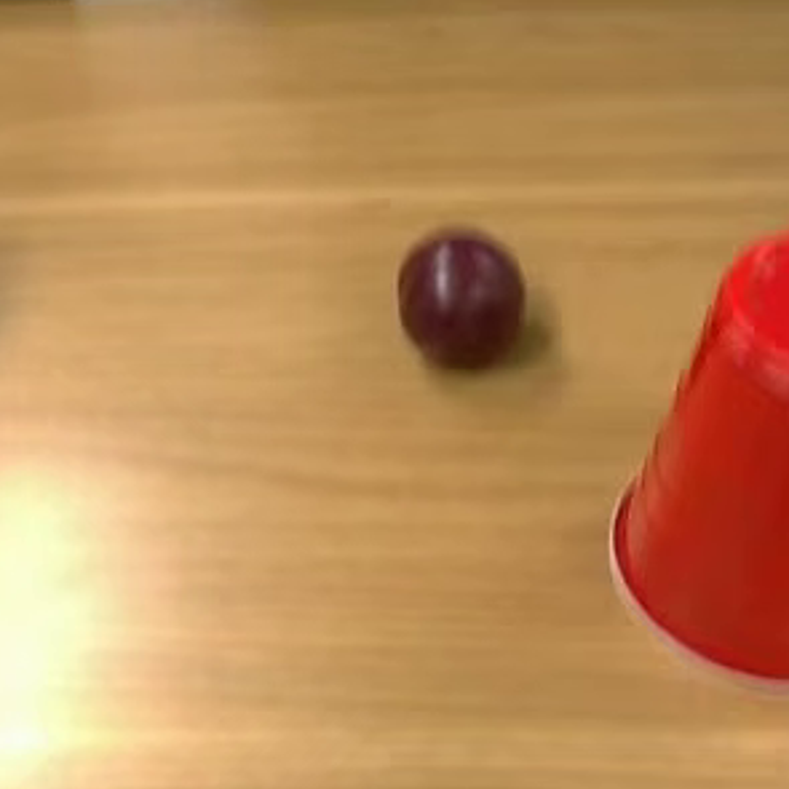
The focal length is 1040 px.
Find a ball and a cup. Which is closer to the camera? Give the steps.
Ball: at (458, 284), depth ≈ 39.2 cm
Cup: at (768, 520), depth ≈ 27.8 cm
Depths: 27.8 < 39.2
Answer: cup
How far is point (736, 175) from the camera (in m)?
0.50
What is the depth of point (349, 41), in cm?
61.6
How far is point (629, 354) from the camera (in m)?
0.42
